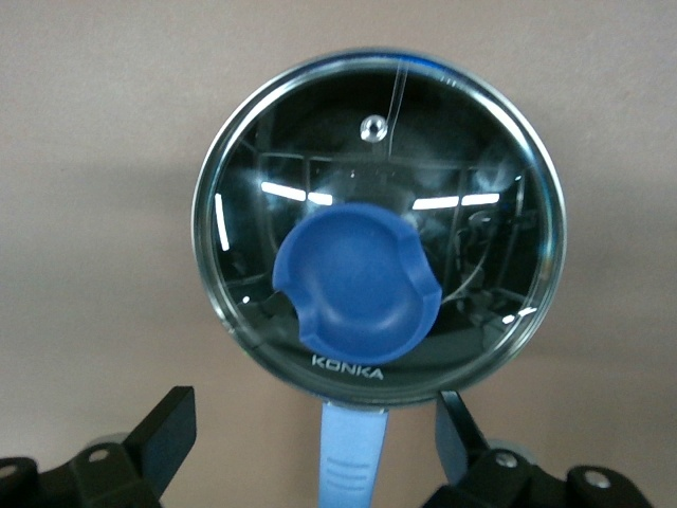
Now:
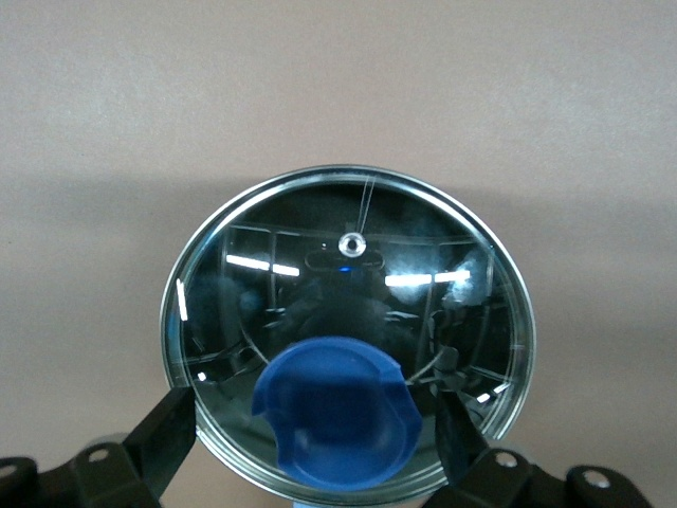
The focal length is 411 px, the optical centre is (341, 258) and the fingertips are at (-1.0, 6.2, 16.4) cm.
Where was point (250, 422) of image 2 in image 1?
[286, 337]
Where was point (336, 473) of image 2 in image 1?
[356, 346]
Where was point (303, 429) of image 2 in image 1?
[323, 304]
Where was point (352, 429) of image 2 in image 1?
[372, 302]
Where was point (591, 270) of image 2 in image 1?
[637, 187]
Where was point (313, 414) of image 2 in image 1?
[332, 287]
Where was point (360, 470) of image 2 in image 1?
[380, 343]
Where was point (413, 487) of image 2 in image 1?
[438, 389]
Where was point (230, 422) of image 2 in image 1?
[269, 338]
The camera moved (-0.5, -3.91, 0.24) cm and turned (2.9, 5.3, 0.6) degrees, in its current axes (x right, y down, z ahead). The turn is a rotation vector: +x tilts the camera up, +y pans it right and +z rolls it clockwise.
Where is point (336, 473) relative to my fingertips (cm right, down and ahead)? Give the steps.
In image 1: (356, 346)
Lens distortion: small
With the camera's turn undone = (356, 346) rotated by (-2.9, -5.3, -0.6) degrees = (319, 368)
Disparity in y = 368 - 473 = -105 px
Pixels from centre = 368 - 258 = 110 px
Depth = (focal length × move down - pixels from centre × move ahead) / disparity = (411 × (-3.91) - 110 × 0.24) / (-105) = (-1607.01 - 26.4) / (-105) = -1633.41 / (-105) = 15.6 cm
Right of the camera = (x - centre x) × depth / focal length = (336 - 341) × 15.6 / 411 = -0.2 cm
Down from the camera = (y - centre y) × depth / focal length = (473 - 258) × 15.6 / 411 = 8.2 cm
From the fingertips = (right, down, depth) - fingertips = (-0.2, 8.2, 15.6) - (-1.0, 6.2, 16.4) = (0.8, 2.0, -0.8) cm
Between the fingers? no
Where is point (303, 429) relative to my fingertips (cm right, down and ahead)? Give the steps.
In image 1: (323, 304)
Lens distortion: small
With the camera's turn undone = (323, 304) rotated by (-2.9, -5.3, -0.6) degrees = (285, 326)
Disparity in y = 326 - 429 = -103 px
Pixels from centre = 326 - 258 = 68 px
Depth = (focal length × move down - pixels from centre × move ahead) / disparity = (411 × (-3.91) - 68 × 0.24) / (-103) = (-1607.01 - 16.32) / (-103) = -1623.33 / (-103) = 15.8 cm
Right of the camera = (x - centre x) × depth / focal length = (303 - 341) × 15.8 / 411 = -1.5 cm
Down from the camera = (y - centre y) × depth / focal length = (429 - 258) × 15.8 / 411 = 6.6 cm
From the fingertips = (right, down, depth) - fingertips = (-1.5, 6.6, 15.8) - (-1.0, 6.2, 16.4) = (-0.5, 0.4, -0.6) cm
Between the fingers? yes
